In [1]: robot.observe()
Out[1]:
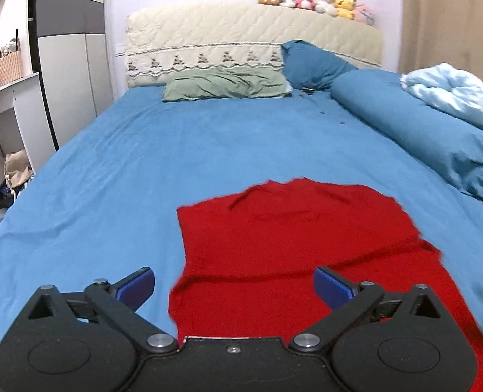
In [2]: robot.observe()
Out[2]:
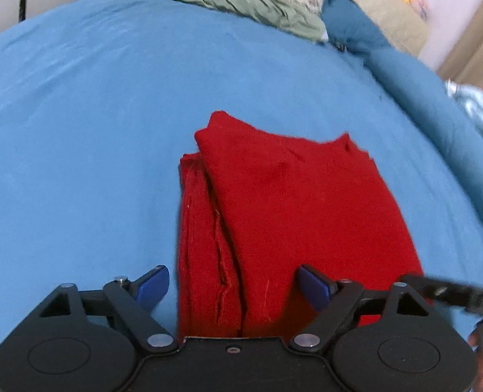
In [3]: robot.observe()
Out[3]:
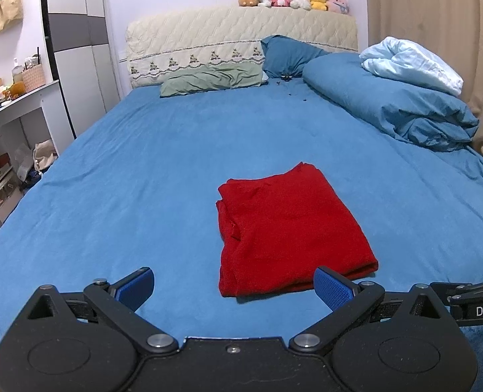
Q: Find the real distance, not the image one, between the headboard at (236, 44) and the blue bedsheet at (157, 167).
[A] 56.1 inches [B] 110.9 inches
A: [A]
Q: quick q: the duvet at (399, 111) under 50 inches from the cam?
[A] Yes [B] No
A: [A]
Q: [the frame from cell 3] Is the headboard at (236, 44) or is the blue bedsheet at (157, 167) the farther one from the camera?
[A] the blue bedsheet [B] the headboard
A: [B]
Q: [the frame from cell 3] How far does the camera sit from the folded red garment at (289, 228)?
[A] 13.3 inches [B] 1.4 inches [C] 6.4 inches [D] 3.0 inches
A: [A]
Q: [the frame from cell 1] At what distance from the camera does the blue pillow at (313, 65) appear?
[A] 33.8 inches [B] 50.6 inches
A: [B]
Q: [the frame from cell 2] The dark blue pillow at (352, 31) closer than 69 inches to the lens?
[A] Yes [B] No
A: [A]
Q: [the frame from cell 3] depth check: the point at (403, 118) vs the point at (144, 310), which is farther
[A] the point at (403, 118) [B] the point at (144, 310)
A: [A]
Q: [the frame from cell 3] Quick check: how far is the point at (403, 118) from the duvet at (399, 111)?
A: 1.1 inches
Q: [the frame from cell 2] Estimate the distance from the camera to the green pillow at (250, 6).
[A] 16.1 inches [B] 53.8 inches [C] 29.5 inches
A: [C]
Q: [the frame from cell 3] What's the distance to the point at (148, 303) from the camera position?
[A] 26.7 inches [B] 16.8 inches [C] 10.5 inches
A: [C]
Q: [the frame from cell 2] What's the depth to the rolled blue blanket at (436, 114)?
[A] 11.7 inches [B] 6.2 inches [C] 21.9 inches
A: [C]
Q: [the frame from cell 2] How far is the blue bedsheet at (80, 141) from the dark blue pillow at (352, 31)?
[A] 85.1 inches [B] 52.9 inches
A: [B]
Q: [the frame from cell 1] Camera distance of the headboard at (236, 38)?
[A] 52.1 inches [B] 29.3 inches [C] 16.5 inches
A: [A]
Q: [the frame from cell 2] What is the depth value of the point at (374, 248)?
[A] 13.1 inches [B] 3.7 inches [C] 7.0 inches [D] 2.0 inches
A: [C]
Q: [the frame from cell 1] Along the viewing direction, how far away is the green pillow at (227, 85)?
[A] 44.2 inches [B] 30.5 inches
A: [A]
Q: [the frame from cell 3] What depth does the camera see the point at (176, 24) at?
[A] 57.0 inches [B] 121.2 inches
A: [A]
